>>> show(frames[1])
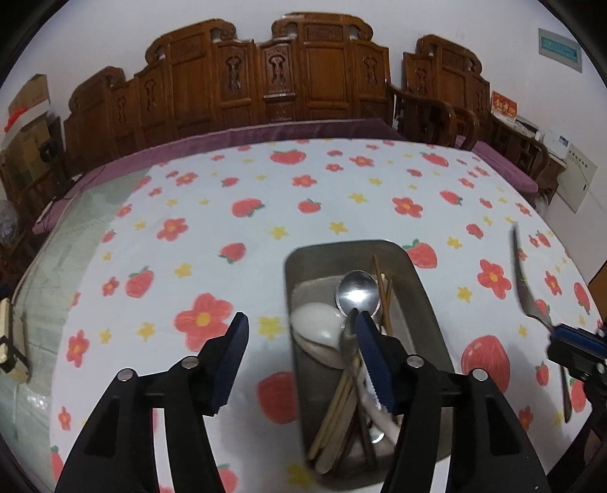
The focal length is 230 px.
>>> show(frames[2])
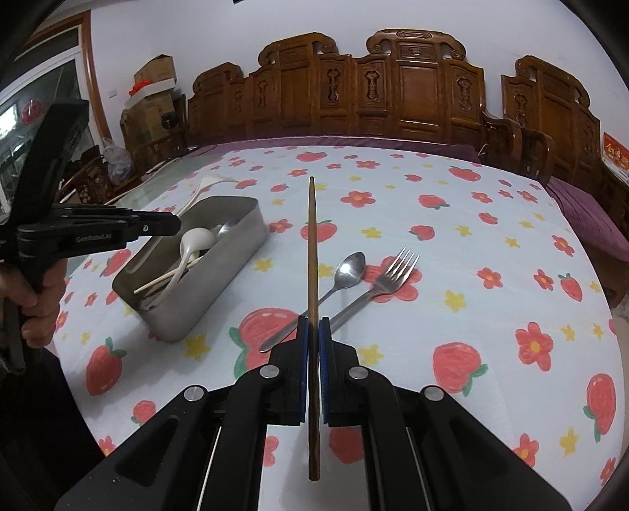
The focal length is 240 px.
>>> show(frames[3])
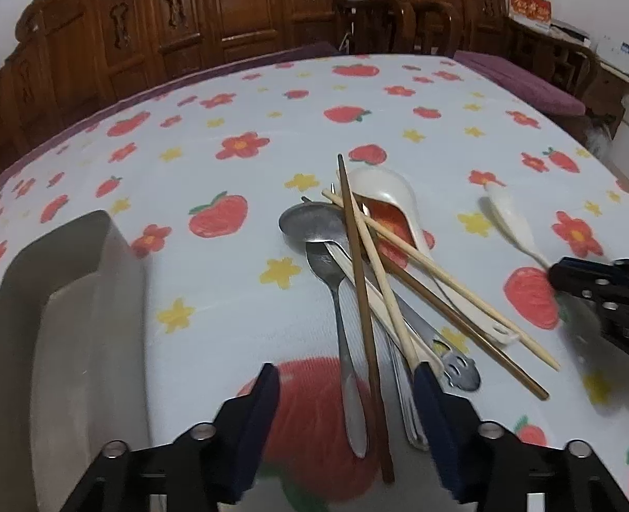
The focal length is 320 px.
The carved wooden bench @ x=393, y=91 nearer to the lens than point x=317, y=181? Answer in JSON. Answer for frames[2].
{"value": false}
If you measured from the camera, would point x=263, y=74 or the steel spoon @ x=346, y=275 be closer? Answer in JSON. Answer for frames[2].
{"value": "steel spoon @ x=346, y=275"}
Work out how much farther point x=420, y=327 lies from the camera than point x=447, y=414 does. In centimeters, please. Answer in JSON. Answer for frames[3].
{"value_cm": 8.9}
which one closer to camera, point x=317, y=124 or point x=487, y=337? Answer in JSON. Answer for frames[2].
{"value": "point x=487, y=337"}
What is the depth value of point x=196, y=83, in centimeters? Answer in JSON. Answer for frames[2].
{"value_cm": 136.4}
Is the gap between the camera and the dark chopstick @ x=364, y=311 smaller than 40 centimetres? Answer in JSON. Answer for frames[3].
{"value": true}
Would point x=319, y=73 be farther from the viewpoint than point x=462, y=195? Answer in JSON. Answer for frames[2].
{"value": true}
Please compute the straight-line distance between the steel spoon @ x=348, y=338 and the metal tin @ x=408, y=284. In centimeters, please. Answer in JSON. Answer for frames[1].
{"value_cm": 8.4}
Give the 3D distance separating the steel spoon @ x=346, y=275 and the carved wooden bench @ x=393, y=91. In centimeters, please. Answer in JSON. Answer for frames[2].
{"value_cm": 119.8}
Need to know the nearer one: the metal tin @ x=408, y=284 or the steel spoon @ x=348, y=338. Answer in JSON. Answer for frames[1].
{"value": "steel spoon"}
